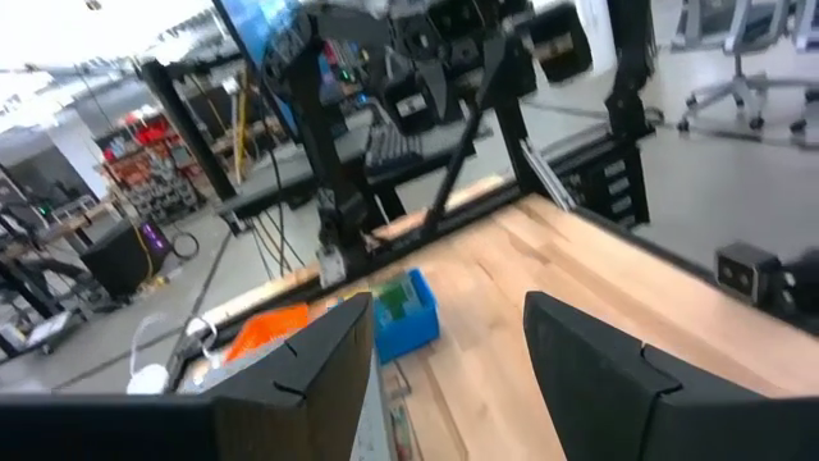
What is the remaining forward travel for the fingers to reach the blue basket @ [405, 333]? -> 36.2 centimeters.
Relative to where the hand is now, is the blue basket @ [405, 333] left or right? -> Left.
